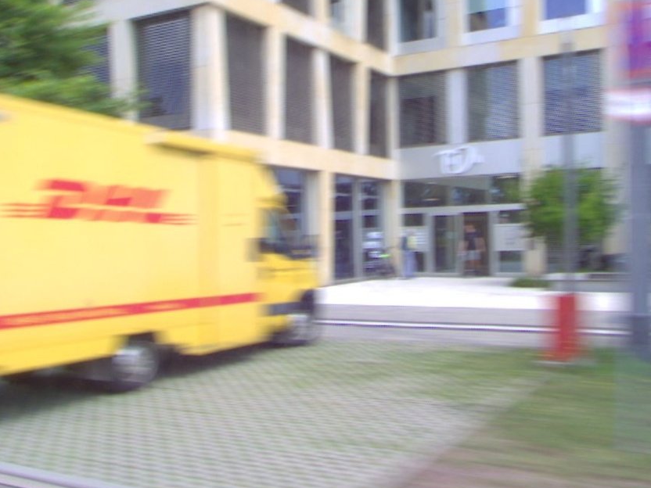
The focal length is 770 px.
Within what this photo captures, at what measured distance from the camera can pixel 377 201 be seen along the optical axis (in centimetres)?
2828

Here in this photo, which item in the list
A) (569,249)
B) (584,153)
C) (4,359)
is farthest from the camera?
(584,153)

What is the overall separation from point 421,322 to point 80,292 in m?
7.35

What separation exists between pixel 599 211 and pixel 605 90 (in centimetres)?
461

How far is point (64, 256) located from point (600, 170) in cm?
1878

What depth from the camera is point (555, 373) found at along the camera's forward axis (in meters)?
8.25

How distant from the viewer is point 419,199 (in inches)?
1242

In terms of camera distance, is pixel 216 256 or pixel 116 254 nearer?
pixel 116 254

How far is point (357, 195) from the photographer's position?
2669 centimetres

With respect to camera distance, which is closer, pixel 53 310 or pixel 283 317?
pixel 53 310

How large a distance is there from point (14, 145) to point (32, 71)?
20.4 feet

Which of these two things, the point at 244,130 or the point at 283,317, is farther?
the point at 244,130

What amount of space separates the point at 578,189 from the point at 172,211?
17475mm

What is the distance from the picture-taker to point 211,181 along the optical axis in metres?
9.33

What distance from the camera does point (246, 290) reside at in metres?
9.97

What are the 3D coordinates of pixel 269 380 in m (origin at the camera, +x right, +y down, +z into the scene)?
(-0.61, 1.44, 8.40)

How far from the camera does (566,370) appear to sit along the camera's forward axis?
860 centimetres

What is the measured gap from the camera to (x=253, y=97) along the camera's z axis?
21439 millimetres

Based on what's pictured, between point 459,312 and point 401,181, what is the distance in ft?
47.3

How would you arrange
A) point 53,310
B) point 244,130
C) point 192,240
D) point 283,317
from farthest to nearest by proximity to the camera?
point 244,130
point 283,317
point 192,240
point 53,310

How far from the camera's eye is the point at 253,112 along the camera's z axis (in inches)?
840

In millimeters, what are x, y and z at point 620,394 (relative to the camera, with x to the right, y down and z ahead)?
(2746, 1349, 7144)

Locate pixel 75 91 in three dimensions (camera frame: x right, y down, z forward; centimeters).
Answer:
(-431, -252, 1328)
